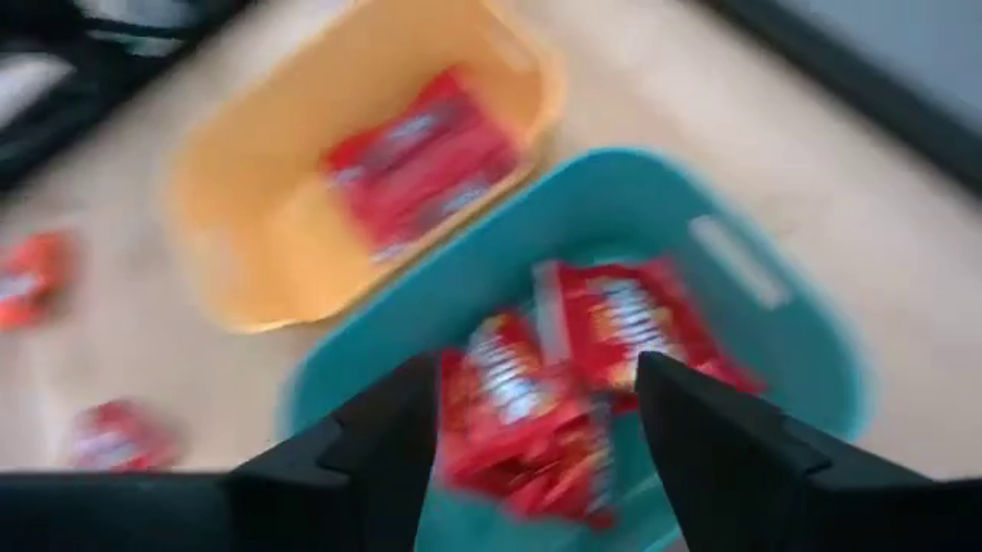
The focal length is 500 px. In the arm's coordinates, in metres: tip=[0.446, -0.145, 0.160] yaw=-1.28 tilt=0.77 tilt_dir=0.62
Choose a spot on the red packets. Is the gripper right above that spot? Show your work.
Red packets: at (530, 405)
Spot straight below the gripper: (599, 411)
Gap right in the image ≈ -0.029 m
Gap up in the image ≈ 0.002 m
Image right, in the arm's axes = (cos(yaw), sin(yaw)) = (cos(-1.28), sin(-1.28)) = (0.287, -0.958)
Image up, in the arm's axes = (-sin(yaw), cos(yaw)) = (0.958, 0.287)
Move = gap right × image right + gap up × image up = -0.029 × (0.287, -0.958) + 0.002 × (0.958, 0.287) = (-0.006, 0.028) m
New position = tip + move = (0.446, -0.145) + (-0.006, 0.028) = (0.440, -0.117) m
Length of the move = √((-0.006)² + 0.028²) = 0.029 m
Lined up (within 0.02 m)? 0.029 ≥ 0.02, so no
